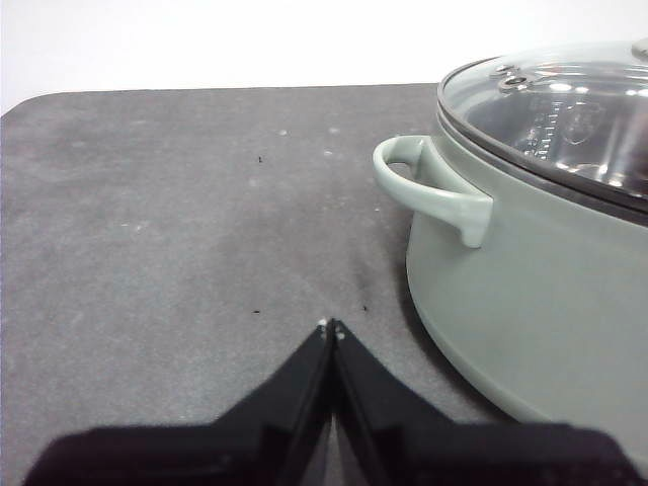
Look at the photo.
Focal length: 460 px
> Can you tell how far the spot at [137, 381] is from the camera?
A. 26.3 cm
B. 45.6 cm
A. 26.3 cm
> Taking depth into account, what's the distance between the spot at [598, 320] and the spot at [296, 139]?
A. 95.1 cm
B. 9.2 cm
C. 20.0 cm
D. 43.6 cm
D. 43.6 cm
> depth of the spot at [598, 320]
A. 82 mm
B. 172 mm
B. 172 mm
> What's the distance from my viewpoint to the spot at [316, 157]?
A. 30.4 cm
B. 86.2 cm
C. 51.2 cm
C. 51.2 cm
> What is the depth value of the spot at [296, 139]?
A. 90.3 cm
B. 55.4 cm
B. 55.4 cm
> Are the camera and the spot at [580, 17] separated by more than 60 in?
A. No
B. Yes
A. No
